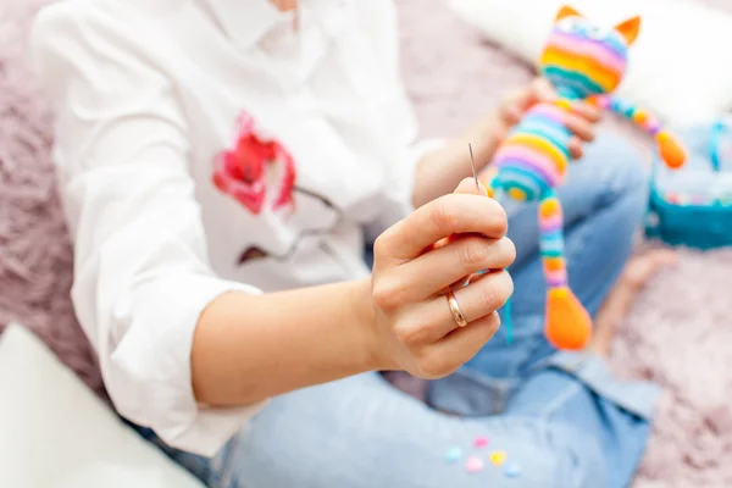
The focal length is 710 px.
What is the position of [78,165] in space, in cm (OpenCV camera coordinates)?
(-22, -6, 55)

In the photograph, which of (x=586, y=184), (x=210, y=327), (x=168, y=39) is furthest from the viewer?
(x=586, y=184)

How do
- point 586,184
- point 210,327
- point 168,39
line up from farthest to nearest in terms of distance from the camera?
point 586,184
point 168,39
point 210,327

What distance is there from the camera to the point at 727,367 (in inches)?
31.1

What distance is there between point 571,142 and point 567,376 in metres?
0.34

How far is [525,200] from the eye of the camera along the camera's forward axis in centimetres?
56

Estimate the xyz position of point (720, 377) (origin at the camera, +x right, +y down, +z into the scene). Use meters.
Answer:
(0.39, 0.15, 0.78)

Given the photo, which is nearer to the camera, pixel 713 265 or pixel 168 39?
pixel 168 39

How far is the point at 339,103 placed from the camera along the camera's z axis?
0.71 metres

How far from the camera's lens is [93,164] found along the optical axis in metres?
0.54

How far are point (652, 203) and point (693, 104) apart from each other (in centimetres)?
18

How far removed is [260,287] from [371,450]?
0.59ft

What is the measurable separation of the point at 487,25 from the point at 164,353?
90 centimetres

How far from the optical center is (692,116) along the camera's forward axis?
40.3 inches

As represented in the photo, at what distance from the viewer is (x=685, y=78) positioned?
3.46ft

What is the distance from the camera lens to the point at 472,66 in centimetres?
113

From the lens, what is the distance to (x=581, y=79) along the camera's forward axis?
55cm

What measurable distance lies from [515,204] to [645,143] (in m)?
0.51

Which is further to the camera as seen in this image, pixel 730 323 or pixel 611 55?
pixel 730 323

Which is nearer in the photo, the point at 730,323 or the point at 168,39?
the point at 168,39

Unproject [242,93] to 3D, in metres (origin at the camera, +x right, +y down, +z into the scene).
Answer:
(-0.11, -0.13, 0.62)

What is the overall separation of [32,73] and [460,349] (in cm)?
54

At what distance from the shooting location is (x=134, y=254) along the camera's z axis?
0.49 metres
